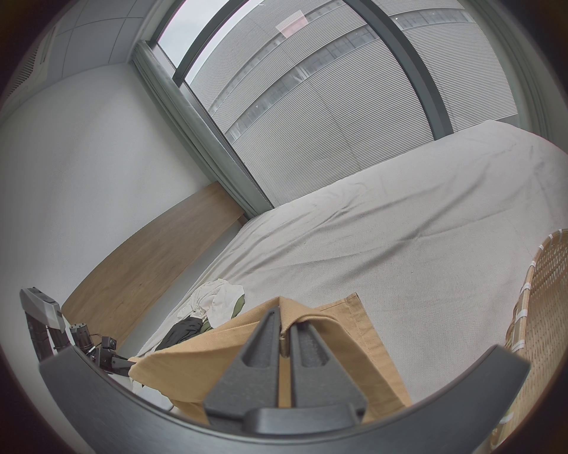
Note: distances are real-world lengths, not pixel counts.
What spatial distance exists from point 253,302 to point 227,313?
3.75 inches

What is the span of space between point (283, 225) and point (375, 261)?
54.1 centimetres

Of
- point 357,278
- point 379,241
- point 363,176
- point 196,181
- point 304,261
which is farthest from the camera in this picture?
point 196,181

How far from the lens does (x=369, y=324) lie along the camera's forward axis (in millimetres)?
192

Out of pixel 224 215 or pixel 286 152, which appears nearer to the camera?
pixel 286 152

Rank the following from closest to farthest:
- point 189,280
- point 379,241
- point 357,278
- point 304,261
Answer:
point 357,278, point 379,241, point 304,261, point 189,280

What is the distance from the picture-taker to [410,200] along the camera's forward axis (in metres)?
0.347

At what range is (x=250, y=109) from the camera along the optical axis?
948 millimetres

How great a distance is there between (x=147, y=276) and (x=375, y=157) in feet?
5.151

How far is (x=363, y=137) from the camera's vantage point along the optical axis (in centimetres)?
80.0

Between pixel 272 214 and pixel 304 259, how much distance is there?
70.9 centimetres

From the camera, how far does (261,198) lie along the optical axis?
1.263 meters

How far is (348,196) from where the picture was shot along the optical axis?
626mm

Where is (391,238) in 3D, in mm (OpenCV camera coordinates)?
(241, 26, 299)

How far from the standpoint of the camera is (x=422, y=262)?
209 mm

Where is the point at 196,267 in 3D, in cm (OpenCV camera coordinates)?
(-61.5, 28.1, 97.9)

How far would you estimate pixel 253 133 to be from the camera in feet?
3.449

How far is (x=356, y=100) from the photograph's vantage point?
69.0 cm

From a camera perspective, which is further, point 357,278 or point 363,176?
point 363,176

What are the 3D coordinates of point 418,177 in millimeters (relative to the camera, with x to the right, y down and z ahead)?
(463, -172, 402)

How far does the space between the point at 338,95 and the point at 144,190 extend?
4.726 feet

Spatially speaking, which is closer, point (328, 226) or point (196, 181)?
point (328, 226)

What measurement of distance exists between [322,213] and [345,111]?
69.3cm
